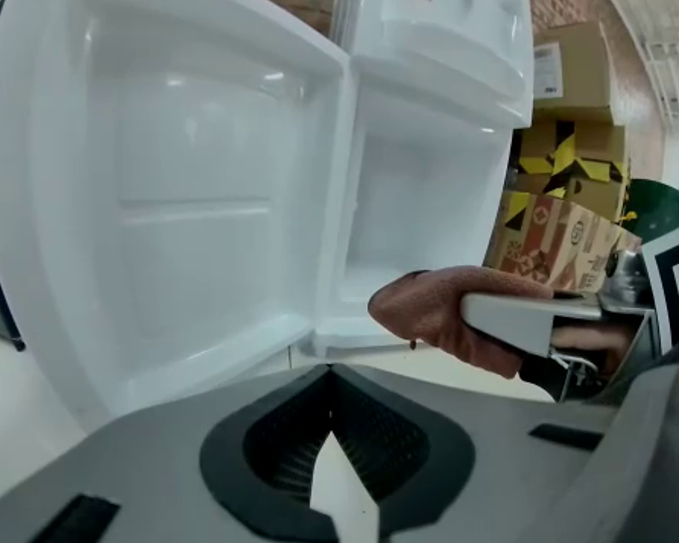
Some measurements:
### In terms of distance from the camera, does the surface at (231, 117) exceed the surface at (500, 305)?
yes

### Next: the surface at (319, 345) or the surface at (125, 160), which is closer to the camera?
the surface at (125, 160)

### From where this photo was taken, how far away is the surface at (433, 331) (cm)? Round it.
19 cm

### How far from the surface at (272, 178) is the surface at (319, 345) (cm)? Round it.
23 cm

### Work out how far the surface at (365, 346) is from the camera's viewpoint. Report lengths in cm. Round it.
34 cm

